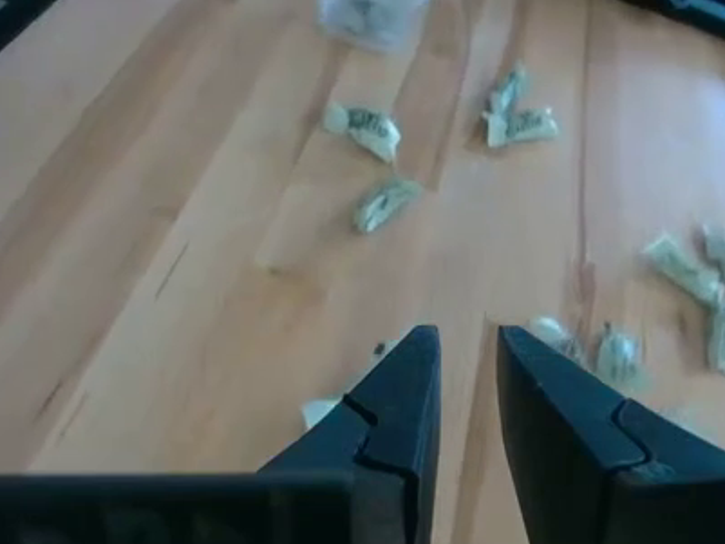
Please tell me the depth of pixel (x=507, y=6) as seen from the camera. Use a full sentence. The camera is separated from pixel (x=507, y=6) by 50.7 cm.
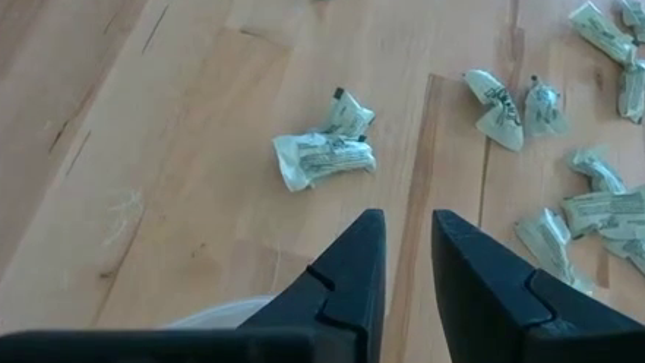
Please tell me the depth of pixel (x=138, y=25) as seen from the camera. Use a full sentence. The camera is separated from pixel (x=138, y=25) by 28.1 cm.
